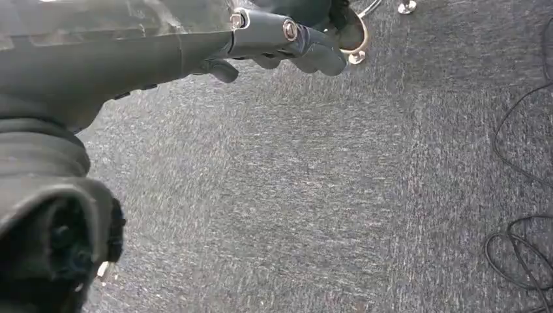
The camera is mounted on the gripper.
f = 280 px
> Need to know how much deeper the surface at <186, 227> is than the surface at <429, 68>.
15.1 cm
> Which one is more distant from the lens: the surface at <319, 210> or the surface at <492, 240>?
the surface at <319, 210>
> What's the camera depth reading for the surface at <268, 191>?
75.4 cm
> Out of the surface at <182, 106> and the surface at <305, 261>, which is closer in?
the surface at <305, 261>
